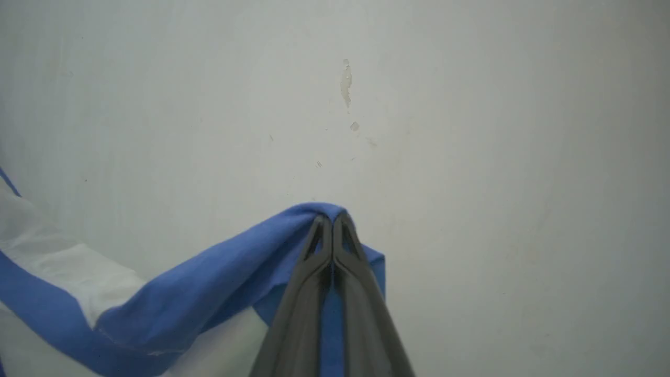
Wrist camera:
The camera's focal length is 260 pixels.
- Pixel (529, 36) nearer to the lens than pixel (179, 178)? Yes or no?
- Yes
- Depth of pixel (437, 191) from the viewer?
- 0.426m
- What is the direct line distance between pixel (179, 178) and pixel (521, 134)?
- 0.708m
